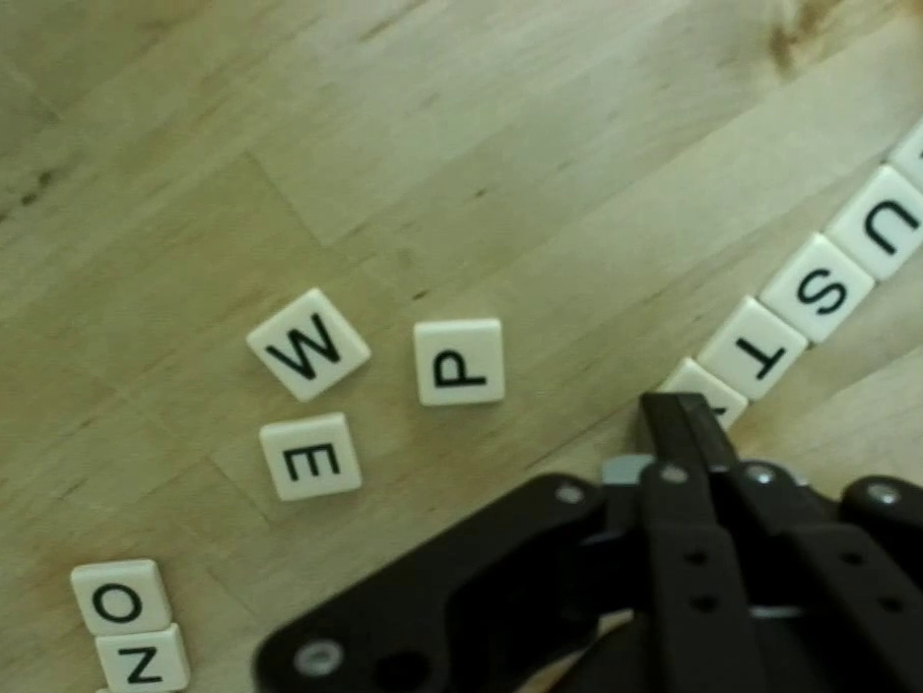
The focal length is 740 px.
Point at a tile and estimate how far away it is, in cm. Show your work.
Position in the image: (306, 343)
Edges: (272, 372), (347, 319)
Size in the image = √((347 - 272)² + (372 - 319)²) = 92 px
Actual size ≈ 2.0 cm
Distance = focal length · actual size / size in the image = 740 · 2.0 / 92 = 16.1 cm
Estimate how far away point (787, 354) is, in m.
0.17
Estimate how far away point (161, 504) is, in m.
0.17
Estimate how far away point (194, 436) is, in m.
0.17
